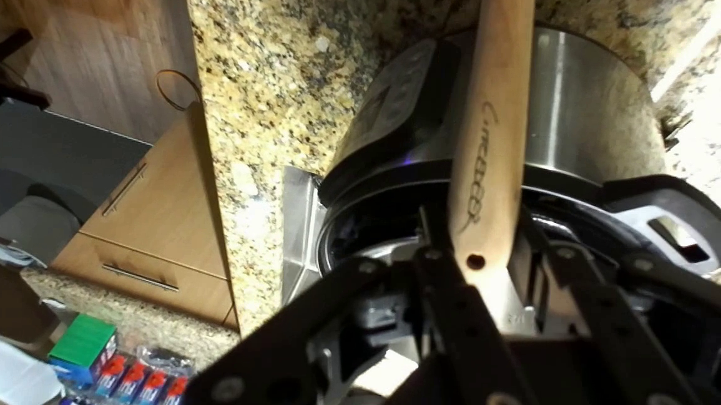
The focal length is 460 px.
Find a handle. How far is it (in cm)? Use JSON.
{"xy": [140, 171], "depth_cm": 138.4}
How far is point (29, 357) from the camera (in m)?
3.293
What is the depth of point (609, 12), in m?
0.335
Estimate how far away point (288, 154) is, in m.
0.541
